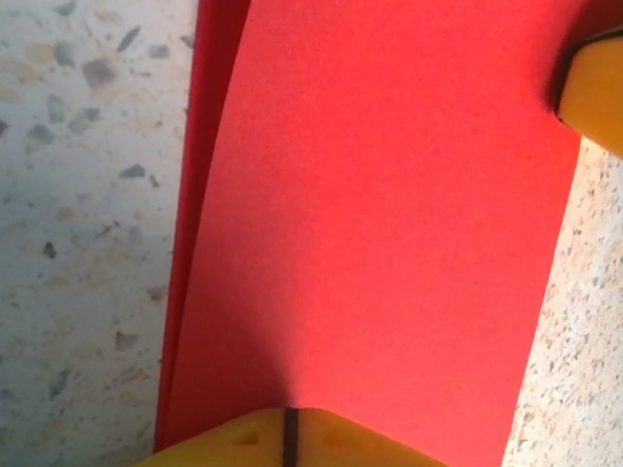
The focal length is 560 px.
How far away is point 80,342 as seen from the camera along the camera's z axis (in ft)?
0.216

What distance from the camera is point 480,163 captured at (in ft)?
0.343

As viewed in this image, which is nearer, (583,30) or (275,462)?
(275,462)

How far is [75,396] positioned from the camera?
67mm

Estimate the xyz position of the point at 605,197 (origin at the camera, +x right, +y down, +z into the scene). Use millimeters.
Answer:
(76, -9, 148)

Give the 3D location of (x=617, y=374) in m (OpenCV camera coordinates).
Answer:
(0.108, 0.050, 0.200)

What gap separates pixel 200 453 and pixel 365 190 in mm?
45

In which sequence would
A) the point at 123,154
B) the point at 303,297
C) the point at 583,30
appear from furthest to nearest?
the point at 583,30 > the point at 303,297 > the point at 123,154

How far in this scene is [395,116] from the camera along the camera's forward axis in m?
0.087

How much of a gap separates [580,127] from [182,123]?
0.261ft

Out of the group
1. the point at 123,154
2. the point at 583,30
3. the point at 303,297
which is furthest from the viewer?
the point at 583,30

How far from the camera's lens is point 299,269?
8.3 cm

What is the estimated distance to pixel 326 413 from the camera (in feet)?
0.281

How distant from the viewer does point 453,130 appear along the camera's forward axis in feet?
0.316

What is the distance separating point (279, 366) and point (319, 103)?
0.041 metres

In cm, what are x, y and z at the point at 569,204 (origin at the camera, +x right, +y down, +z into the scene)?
(6.2, -0.7, 13.6)

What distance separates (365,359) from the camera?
100 mm

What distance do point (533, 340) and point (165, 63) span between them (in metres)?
0.119

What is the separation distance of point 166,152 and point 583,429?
0.186 m

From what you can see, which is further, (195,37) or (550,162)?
(550,162)

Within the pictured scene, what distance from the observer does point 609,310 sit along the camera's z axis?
0.175 meters

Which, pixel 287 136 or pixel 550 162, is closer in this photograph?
pixel 287 136

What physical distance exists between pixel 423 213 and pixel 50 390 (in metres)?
0.065
